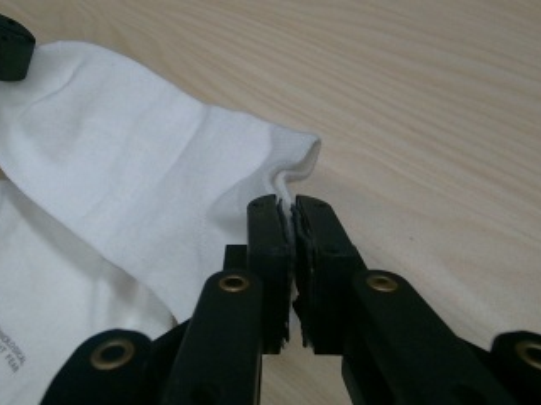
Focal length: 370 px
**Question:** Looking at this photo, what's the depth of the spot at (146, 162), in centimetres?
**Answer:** 17.4 centimetres.

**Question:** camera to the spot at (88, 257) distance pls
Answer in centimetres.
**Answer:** 18.0 centimetres.

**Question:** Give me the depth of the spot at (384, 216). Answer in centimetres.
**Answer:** 18.3 centimetres.

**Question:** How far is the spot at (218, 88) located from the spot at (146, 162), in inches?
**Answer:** 3.2 inches.

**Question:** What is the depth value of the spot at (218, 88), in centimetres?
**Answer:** 22.8 centimetres.

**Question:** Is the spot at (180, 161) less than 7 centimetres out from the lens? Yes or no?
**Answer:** No.

